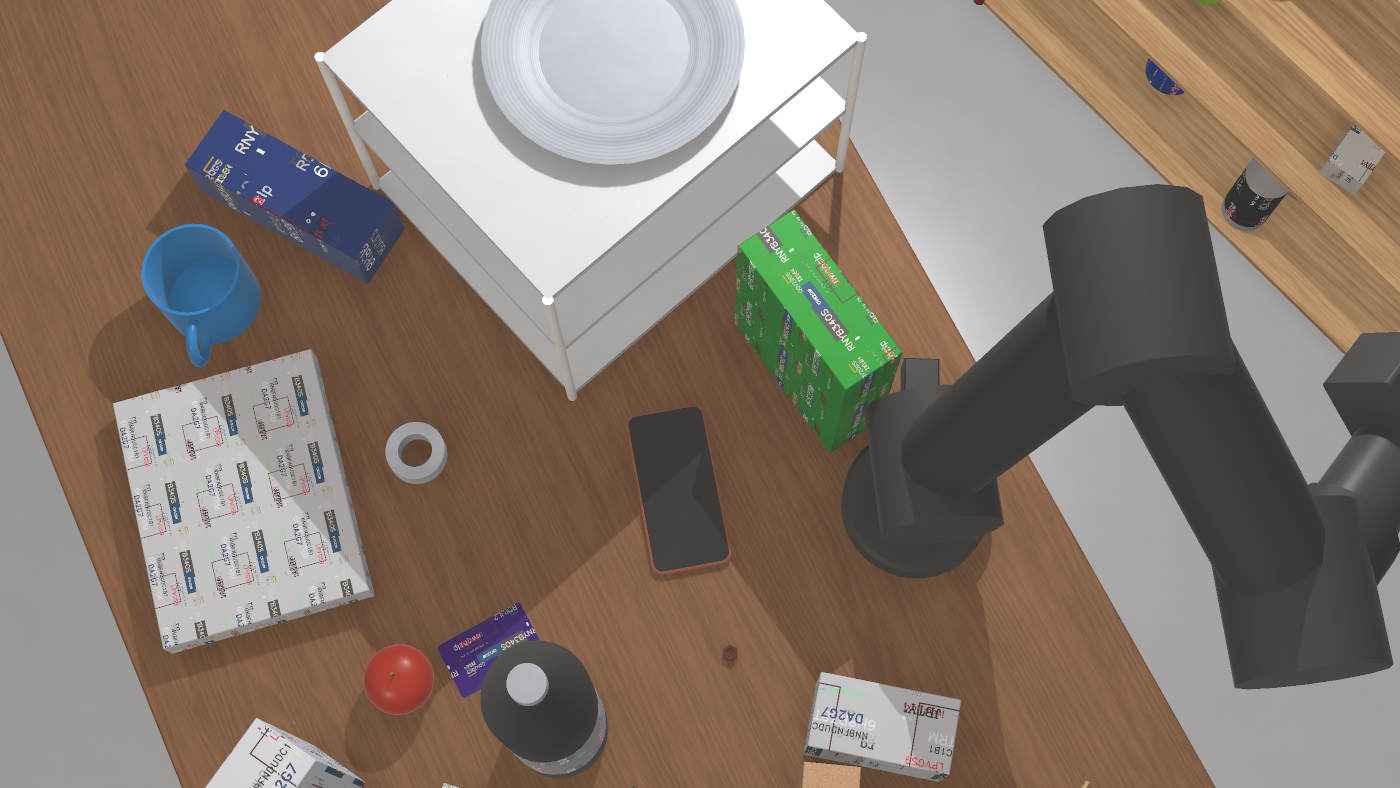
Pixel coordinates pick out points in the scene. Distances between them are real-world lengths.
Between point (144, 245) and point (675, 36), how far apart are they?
601mm

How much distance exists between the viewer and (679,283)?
5.727ft

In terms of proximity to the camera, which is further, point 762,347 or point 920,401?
point 762,347

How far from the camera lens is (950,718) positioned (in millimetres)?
1557

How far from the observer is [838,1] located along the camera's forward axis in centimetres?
259.2

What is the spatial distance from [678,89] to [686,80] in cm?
1.0

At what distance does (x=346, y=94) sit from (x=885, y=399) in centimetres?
66.6

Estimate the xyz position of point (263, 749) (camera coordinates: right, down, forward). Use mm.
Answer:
(-343, 280, 1415)

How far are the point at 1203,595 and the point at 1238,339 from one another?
35.9 centimetres

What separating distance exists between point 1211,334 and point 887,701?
1.860 ft

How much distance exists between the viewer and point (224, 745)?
64.13 inches

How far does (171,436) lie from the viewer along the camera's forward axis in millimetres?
1680

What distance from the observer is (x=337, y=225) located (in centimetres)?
170.0

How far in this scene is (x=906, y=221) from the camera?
249.3 cm

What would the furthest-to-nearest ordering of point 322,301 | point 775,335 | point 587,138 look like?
1. point 322,301
2. point 775,335
3. point 587,138

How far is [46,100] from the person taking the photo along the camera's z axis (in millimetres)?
1815

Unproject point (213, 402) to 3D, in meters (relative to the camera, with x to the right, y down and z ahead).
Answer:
(-0.457, 0.008, 1.690)

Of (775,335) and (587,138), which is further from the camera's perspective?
(775,335)

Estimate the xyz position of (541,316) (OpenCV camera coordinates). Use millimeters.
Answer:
(-141, -69, 1596)

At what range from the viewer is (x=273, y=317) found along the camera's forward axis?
1.747 metres

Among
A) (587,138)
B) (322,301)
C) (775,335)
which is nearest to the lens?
(587,138)

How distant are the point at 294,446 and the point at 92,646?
0.818 m

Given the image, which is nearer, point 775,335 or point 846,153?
point 775,335
